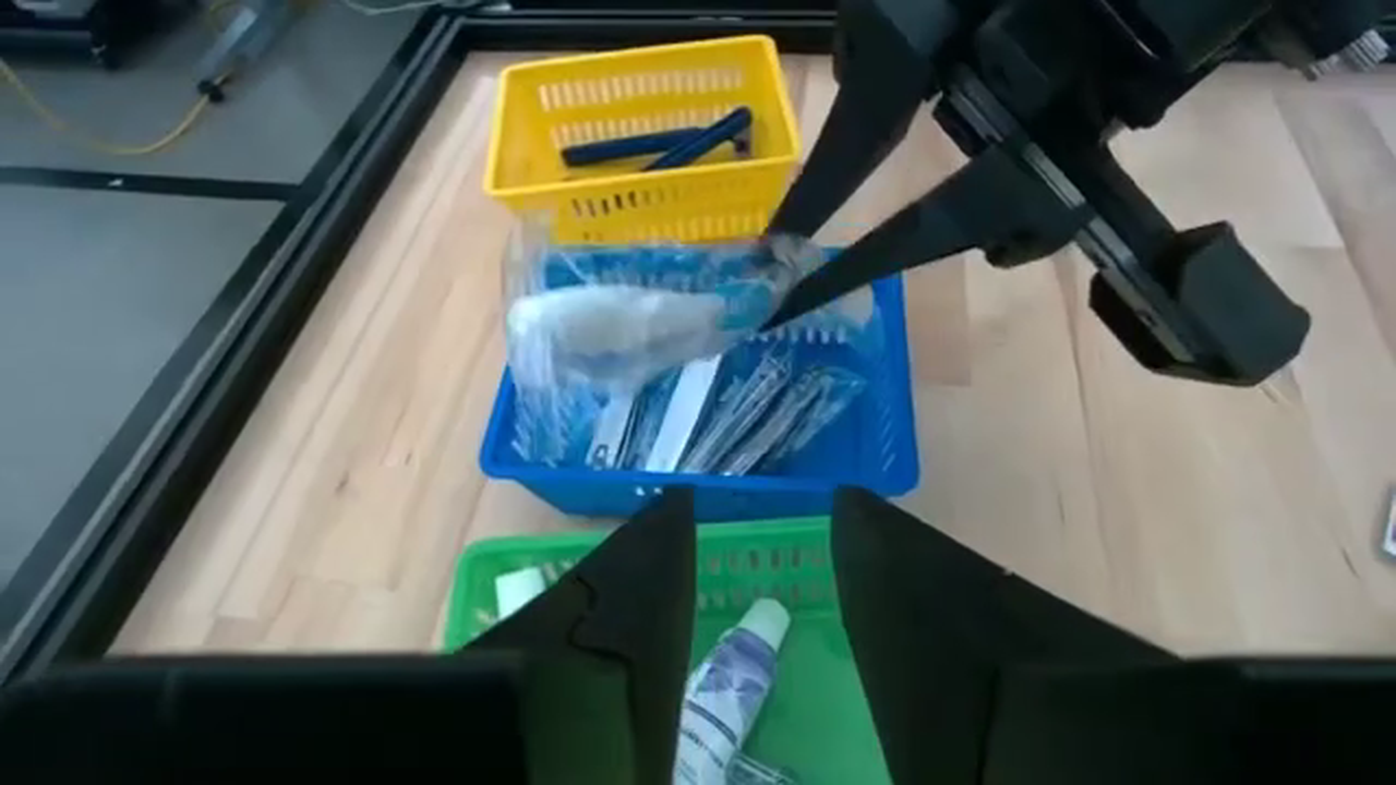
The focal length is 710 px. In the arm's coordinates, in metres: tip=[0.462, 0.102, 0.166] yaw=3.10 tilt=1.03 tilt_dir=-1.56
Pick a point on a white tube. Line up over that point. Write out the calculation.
White tube: pixel (731, 677)
Where the gripper would land: (780, 761)
Offset right in the image ≈ -0.015 m
Offset up in the image ≈ 0.018 m
Image right, in the arm's axes = (cos(yaw), sin(yaw)) = (cos(3.10), sin(3.10)) = (-0.999, 0.042)
Image up, in the arm's axes = (-sin(yaw), cos(yaw)) = (-0.042, -0.999)
Move = offset right × image right + offset up × image up = -0.015 × (-0.999, 0.042) + 0.018 × (-0.042, -0.999) = (0.014, -0.019) m
Goal = tip + move = (0.462, 0.102) + (0.014, -0.019) = (0.476, 0.083) m
Length of the move = √(0.014² + (-0.019)²) = 0.024 m
Lined up to begin with (within 0.02 m)? 0.024 ≥ 0.02, so no
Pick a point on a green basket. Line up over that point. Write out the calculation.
Green basket: pixel (483, 589)
Where the gripper would land: (780, 761)
Offset right in the image ≈ -0.093 m
Offset up in the image ≈ 0.041 m
Image right, in the arm's axes = (cos(yaw), sin(yaw)) = (cos(3.10), sin(3.10)) = (-0.999, 0.042)
Image up, in the arm's axes = (-sin(yaw), cos(yaw)) = (-0.042, -0.999)
Move = offset right × image right + offset up × image up = -0.093 × (-0.999, 0.042) + 0.041 × (-0.042, -0.999) = (0.091, -0.045) m
Goal = tip + move = (0.462, 0.102) + (0.091, -0.045) = (0.553, 0.057) m
Length of the move = √(0.091² + (-0.045)²) = 0.102 m
Lined up to begin with (within 0.02 m)? 0.102 ≥ 0.02, so no
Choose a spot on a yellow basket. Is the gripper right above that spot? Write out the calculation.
Yellow basket: pixel (535, 99)
Where the gripper would land: (780, 761)
Offset right in the image ≈ -0.118 m
Offset up in the image ≈ 0.333 m
Image right, in the arm's axes = (cos(yaw), sin(yaw)) = (cos(3.10), sin(3.10)) = (-0.999, 0.042)
Image up, in the arm's axes = (-sin(yaw), cos(yaw)) = (-0.042, -0.999)
Move = offset right × image right + offset up × image up = -0.118 × (-0.999, 0.042) + 0.333 × (-0.042, -0.999) = (0.104, -0.338) m
Goal = tip + move = (0.462, 0.102) + (0.104, -0.338) = (0.566, -0.236) m
Length of the move = √(0.104² + (-0.338)²) = 0.354 m
Lined up (within 0.02 m)? 0.354 ≥ 0.02, so no
